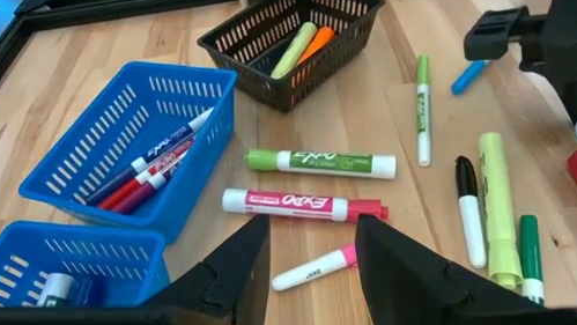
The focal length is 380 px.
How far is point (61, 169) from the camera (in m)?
0.288
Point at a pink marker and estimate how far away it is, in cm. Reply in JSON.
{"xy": [295, 205], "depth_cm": 27.3}
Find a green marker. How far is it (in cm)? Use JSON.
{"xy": [375, 165], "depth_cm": 28.6}
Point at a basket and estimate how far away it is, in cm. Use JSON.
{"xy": [246, 44], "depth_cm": 39.6}
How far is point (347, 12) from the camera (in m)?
0.394
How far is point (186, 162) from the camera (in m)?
0.258
